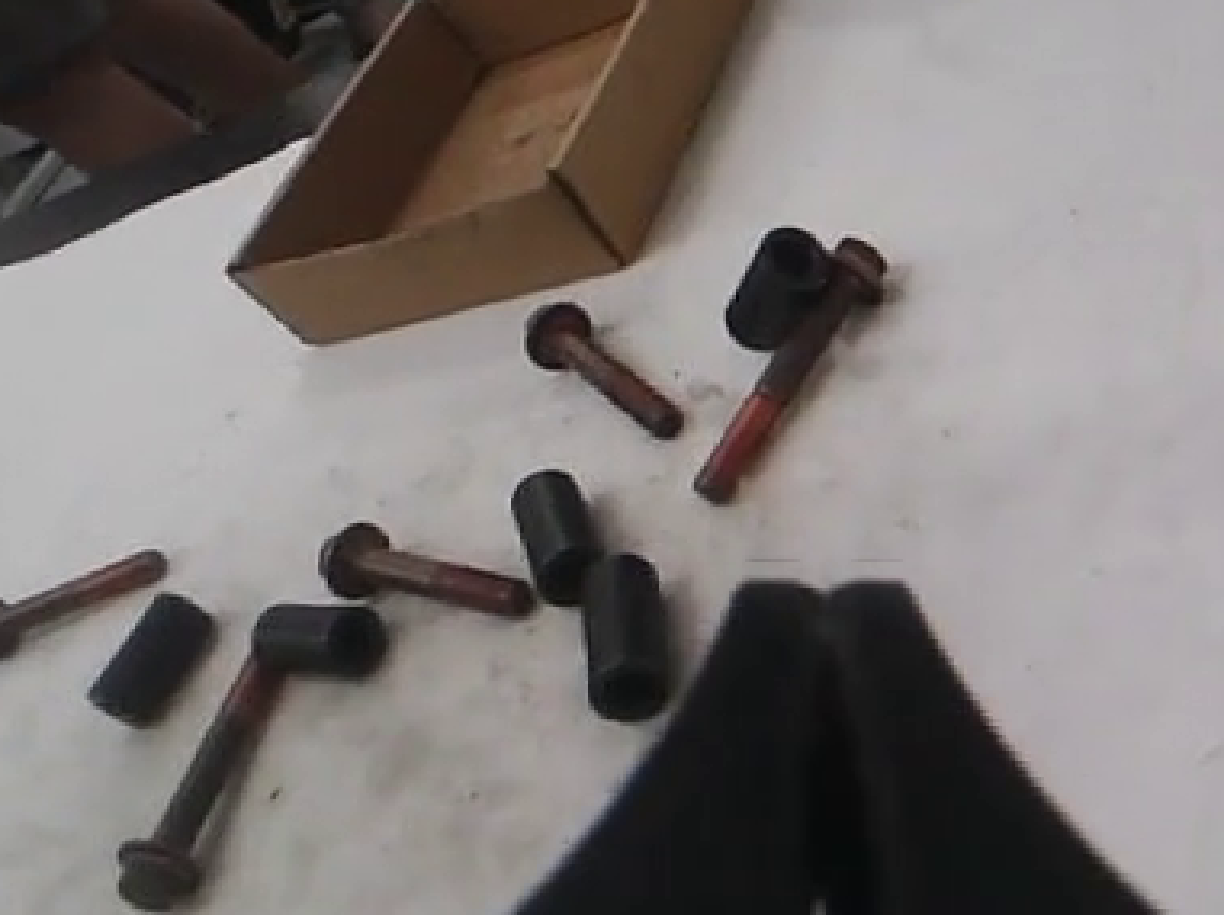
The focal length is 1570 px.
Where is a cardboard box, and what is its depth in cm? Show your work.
Location: (493, 162)
Edge pixels: (233, 263), (736, 34)
Apparent span = √((736 − 233)² + (263 − 34)²) = 553 px
Real span ≈ 18.6 cm
Depth = focal length × real span ÷ apparent span = 1570 × 18.6 ÷ 553 = 52.8 cm
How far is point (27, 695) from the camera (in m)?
0.478
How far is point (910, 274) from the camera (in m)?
0.396
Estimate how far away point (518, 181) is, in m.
0.550
